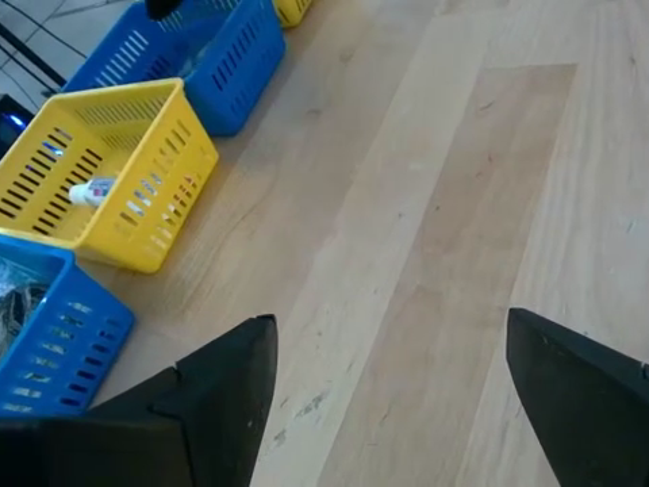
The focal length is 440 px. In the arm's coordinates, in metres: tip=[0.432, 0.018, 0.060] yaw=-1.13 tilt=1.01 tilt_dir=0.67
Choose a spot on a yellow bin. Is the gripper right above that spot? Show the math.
Yellow bin: pixel (121, 133)
Spot straight below the gripper: (443, 404)
Offset right in the picture ≈ -0.208 m
Offset up in the picture ≈ 0.214 m
Picture right, in the arm's axes = (cos(yaw), sin(yaw)) = (cos(-1.13), sin(-1.13)) = (0.427, -0.904)
Picture up, in the arm's axes = (-sin(yaw), cos(yaw)) = (0.904, 0.427)
Move = offset right · picture right + offset up · picture up = -0.208 · (0.427, -0.904) + 0.214 · (0.904, 0.427) = (0.105, 0.279) m
Target = tip + move = (0.432, 0.018) + (0.105, 0.279) = (0.537, 0.297) m
Distance to move = √(0.105² + 0.279²) = 0.298 m
Lined up (within 0.02 m)? 0.298 ≥ 0.02, so no
